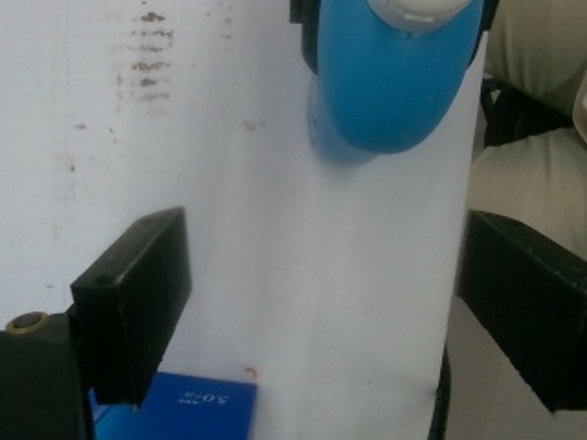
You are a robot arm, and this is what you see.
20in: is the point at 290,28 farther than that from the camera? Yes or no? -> no
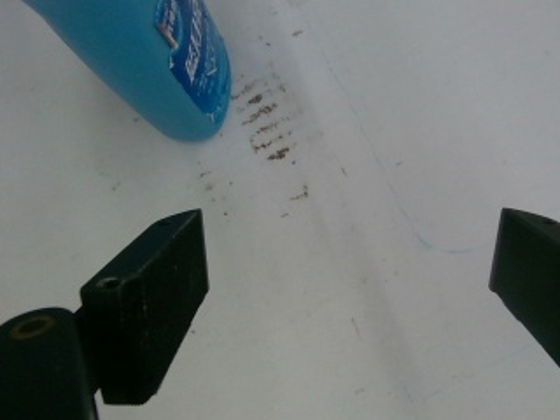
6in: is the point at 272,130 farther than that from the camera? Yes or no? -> yes
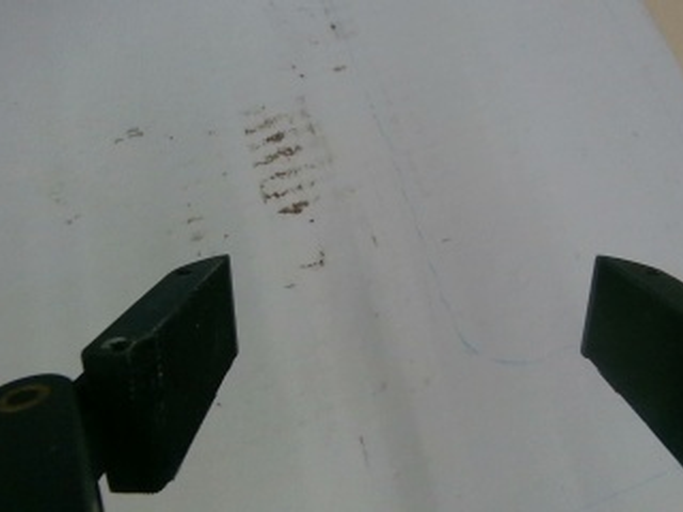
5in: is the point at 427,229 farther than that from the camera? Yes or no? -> yes
